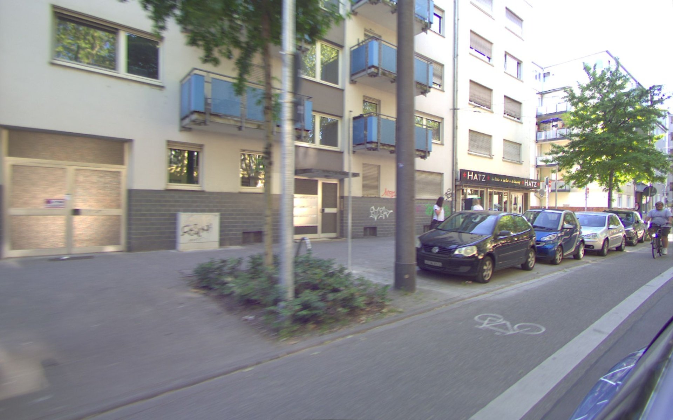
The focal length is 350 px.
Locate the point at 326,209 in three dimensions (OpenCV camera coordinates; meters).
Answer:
(-0.20, 0.12, 13.68)

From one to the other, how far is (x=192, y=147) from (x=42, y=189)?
3696 mm

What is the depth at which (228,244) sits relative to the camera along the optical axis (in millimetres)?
10964

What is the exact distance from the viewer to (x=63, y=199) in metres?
8.78

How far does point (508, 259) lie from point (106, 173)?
33.8ft

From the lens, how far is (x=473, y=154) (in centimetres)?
1986

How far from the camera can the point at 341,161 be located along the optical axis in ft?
45.7

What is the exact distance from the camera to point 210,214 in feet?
33.7

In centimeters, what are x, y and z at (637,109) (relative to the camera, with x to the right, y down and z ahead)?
(1678, -513, 1910)

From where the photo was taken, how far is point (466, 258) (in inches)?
275

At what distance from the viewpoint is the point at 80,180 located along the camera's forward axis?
354 inches

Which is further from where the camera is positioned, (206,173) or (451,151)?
(451,151)

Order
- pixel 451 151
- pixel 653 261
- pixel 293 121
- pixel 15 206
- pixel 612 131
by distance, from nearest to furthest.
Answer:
1. pixel 293 121
2. pixel 15 206
3. pixel 653 261
4. pixel 451 151
5. pixel 612 131

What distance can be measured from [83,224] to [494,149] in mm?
20820

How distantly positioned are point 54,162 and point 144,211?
7.54 feet

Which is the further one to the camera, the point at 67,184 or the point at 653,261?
the point at 653,261

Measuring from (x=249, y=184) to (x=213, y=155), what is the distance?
351 centimetres

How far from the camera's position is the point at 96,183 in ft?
30.2

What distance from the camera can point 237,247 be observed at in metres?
10.5

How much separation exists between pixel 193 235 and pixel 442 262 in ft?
22.6

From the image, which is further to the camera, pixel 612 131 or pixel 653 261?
pixel 612 131

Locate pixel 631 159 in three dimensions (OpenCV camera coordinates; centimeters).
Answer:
(1591, -240, 1846)

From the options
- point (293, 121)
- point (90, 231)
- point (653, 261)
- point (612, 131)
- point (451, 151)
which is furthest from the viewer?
point (612, 131)
